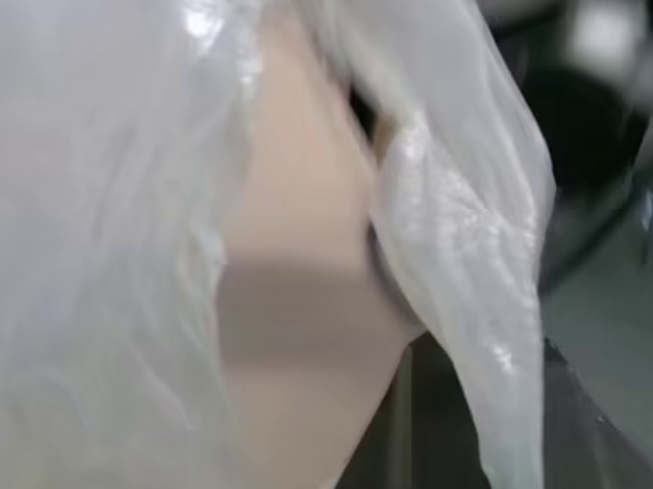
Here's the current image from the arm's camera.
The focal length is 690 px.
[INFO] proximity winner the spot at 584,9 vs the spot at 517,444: The spot at 517,444.
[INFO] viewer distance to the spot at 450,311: 6.9 cm.
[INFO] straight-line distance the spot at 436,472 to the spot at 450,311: 1.7 cm.
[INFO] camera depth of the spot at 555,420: 6.1 cm.
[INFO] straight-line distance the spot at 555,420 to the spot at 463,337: 1.2 cm.
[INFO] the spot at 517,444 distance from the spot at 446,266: 2.0 cm.
